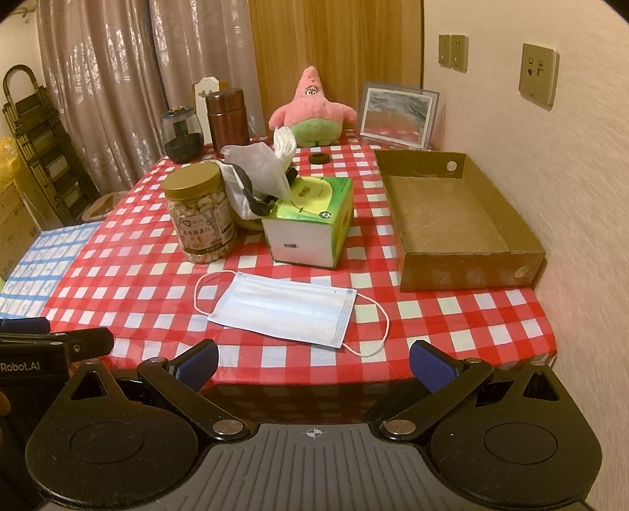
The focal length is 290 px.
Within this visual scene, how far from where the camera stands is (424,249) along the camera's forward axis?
16.71 inches

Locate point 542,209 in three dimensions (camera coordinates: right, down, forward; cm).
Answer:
(32.6, -8.9, 31.5)

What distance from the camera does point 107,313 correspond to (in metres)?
0.38

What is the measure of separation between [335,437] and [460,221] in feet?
1.65

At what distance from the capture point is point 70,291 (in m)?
0.42

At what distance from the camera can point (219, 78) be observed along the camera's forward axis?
1.41 metres

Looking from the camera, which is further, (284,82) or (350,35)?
(284,82)

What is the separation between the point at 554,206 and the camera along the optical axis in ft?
0.94

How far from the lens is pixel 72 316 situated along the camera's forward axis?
1.246 feet

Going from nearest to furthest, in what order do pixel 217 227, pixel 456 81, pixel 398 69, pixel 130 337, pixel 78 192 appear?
pixel 130 337, pixel 217 227, pixel 456 81, pixel 398 69, pixel 78 192

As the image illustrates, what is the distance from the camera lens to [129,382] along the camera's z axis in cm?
7.3

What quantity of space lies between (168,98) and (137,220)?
1.41m

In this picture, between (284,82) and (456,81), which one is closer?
(456,81)

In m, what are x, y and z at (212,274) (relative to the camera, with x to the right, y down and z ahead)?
(-0.151, 0.004, 0.430)

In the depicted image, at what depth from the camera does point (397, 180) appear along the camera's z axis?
0.59m

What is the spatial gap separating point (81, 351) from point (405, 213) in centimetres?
52.8

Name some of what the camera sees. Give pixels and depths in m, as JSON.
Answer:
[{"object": "flat pleated mask", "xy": [283, 309], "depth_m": 0.365}]

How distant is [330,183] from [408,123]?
16.03 inches
